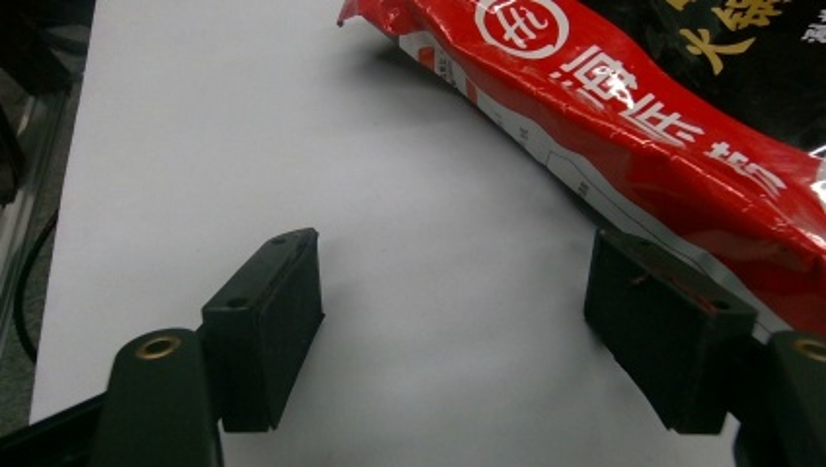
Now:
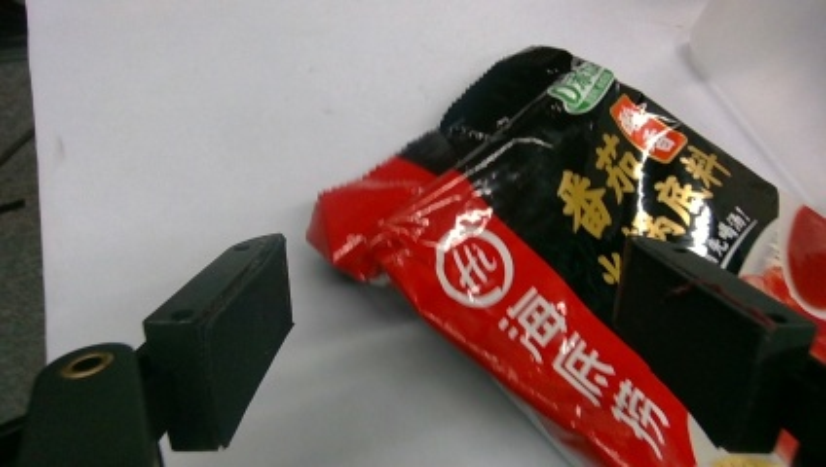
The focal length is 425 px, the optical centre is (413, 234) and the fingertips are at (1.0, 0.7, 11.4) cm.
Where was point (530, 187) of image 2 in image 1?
out of view
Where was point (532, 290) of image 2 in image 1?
[593, 49]
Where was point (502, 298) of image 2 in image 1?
[554, 54]
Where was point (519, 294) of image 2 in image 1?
[575, 52]
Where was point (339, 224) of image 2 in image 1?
out of view
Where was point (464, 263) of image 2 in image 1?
[509, 22]
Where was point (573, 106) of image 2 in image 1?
out of view
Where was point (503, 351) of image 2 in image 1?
[559, 93]
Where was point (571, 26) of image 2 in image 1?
out of view
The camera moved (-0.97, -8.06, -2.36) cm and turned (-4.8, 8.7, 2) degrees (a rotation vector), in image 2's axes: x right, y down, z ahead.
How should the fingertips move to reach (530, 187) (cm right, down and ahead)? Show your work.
Match in image 1: out of view, so can't triangulate
Depth by eye ≈ 15.2 cm
Right of the camera = (x − centre x) × depth / focal length = (530 − 413) × 15.2 / 425 = 4.2 cm
Down from the camera = (y − centre y) × depth / focal length = (187 − 234) × 15.2 / 425 = -1.7 cm
Offset = (right, down, depth) − fingertips = (4.2, -1.7, 15.2) − (1.0, 0.7, 11.4) = (3.2, -2.4, 3.8) cm
Would closing now pinch that exact spot? no
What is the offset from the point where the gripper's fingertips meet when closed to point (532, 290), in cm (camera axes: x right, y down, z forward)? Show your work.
Match in image 1: (593, 49)
Lens distortion: small
With the camera's turn undone = (593, 49) rotated by (4.8, -8.7, -2) degrees = (520, 11)
Parallax in y = 11 − 290 = -279 px
Pixels from centre = 11 − 234 = -223 px
Depth = (focal length × move down − pixels from centre × move ahead) / parallax = (425 × (-8.06) − (-223) × (-2.36)) / (-279) = (-3425.5 − 526.28) / (-279) = -3951.78 / (-279) = 14.2 cm
Right of the camera = (x − centre x) × depth / focal length = (532 − 413) × 14.2 / 425 = 4.0 cm
Down from the camera = (y − centre y) × depth / focal length = (290 − 234) × 14.2 / 425 = 1.9 cm
Offset = (right, down, depth) − fingertips = (4.0, 1.9, 14.2) − (1.0, 0.7, 11.4) = (3.0, 1.2, 2.8) cm
Would closing now pinch that exact spot? no
